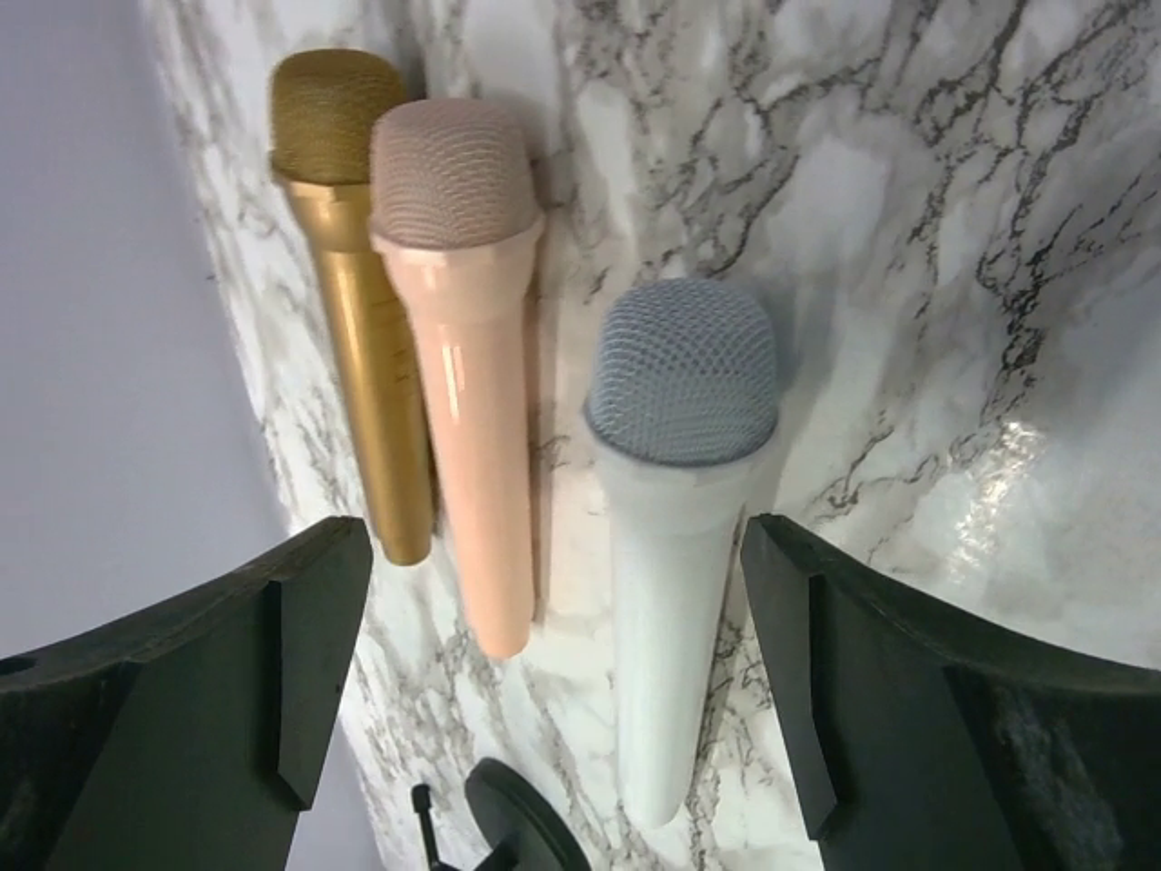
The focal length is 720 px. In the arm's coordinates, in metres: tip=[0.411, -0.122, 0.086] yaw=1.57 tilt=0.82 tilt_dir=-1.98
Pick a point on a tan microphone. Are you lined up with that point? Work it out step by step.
Tan microphone: pixel (329, 91)
Going straight down, the gripper lands at: (638, 479)
Gap right in the picture: about -0.127 m
Gap up in the picture: about 0.071 m
Picture right, in the arm's axes = (cos(yaw), sin(yaw)) = (cos(1.57), sin(1.57)) = (0.001, 1.000)
Picture up, in the arm's axes = (-sin(yaw), cos(yaw)) = (-1.000, 0.001)
Move = gap right * picture right + gap up * picture up = -0.127 * (0.001, 1.000) + 0.071 * (-1.000, 0.001) = (-0.071, -0.127) m
Target = tip + move = (0.411, -0.122) + (-0.071, -0.127) = (0.340, -0.249) m
Distance to move = sqrt((-0.071)^2 + (-0.127)^2) = 0.145 m
Lined up (within 0.02 m)? 0.145 >= 0.02, so no
